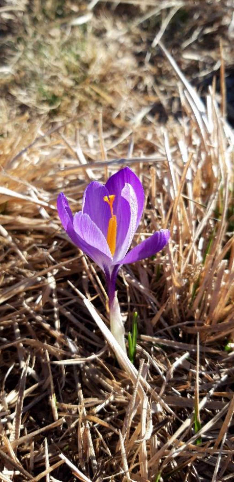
> What is the depth value of the white stem sheath seen at (117,323)? Answer in a sentence.
The z-distance from the camera to the white stem sheath seen at (117,323) is 305 millimetres.
> Compute the norm of the vector from the white stem sheath seen at (117,323) to the orange stigma seen at (111,224). Answer in a sentence.
distance from the white stem sheath seen at (117,323) to the orange stigma seen at (111,224) is roughly 49 millimetres
> Looking at this photo, what's the depth of the purple crocus flower seen at (111,224)? Answer in a sentence.
The purple crocus flower seen at (111,224) is at a depth of 279 millimetres.
> What's the straight distance from pixel (171,254) over to the crocus petal seen at (125,220)? Answer in a sentence.
Measured point to point, pixel (171,254) and the crocus petal seen at (125,220) are 64 millimetres apart.
> how far between the purple crocus flower seen at (111,224) and pixel (112,198)
Answer in a sentence.
The purple crocus flower seen at (111,224) and pixel (112,198) sit about 11 millimetres from each other.
> How far back from the lens is the crocus petal seen at (125,220)? Answer in a sentence.
The camera sees the crocus petal seen at (125,220) at a depth of 277 millimetres.
